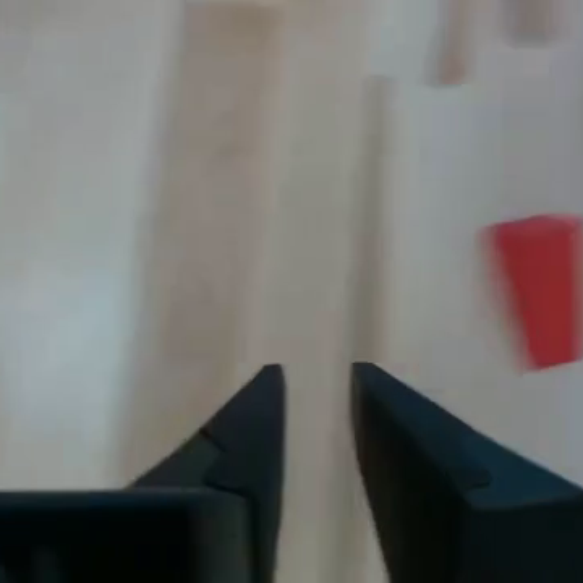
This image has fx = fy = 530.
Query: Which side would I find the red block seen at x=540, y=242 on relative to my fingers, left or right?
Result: The lateral correction needed for the red block seen at x=540, y=242 is to the right.
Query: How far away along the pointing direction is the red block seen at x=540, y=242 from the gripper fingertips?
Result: Moving straight along its axis, the tool tip reaches the level of the red block seen at x=540, y=242 after 129 mm.
